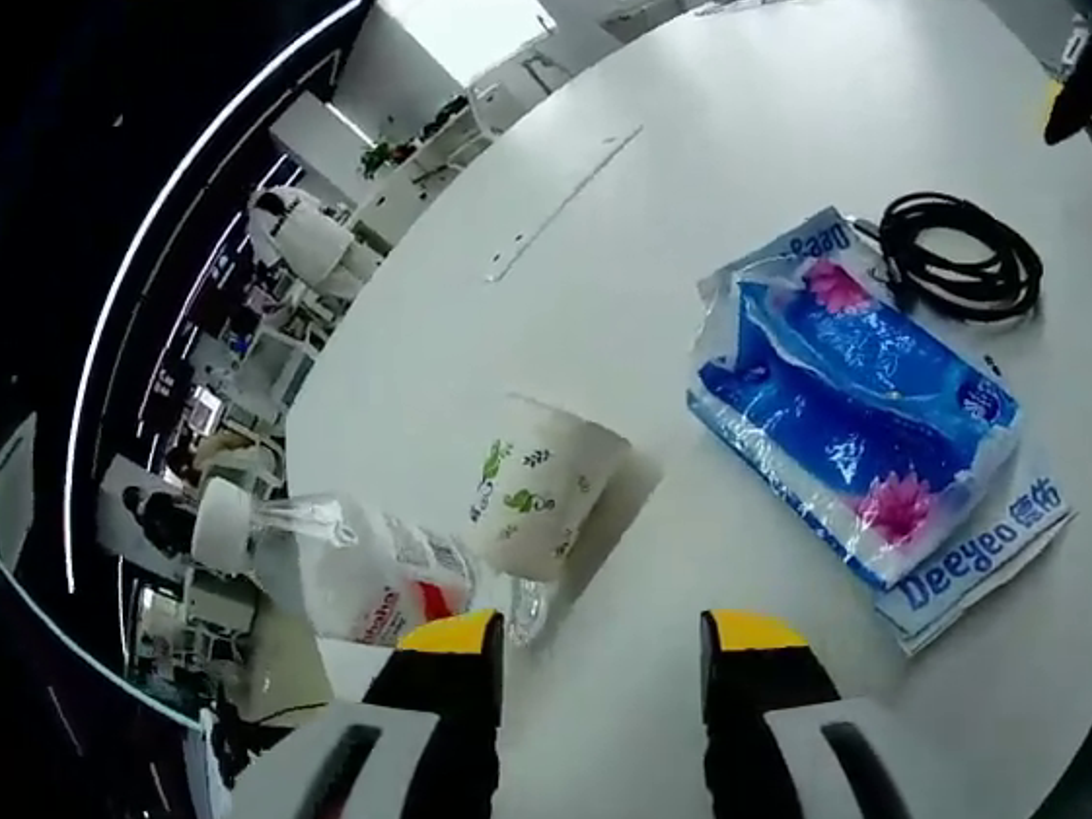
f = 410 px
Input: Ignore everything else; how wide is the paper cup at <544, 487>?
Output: 5.4 cm
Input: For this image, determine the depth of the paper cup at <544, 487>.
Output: 17.7 cm
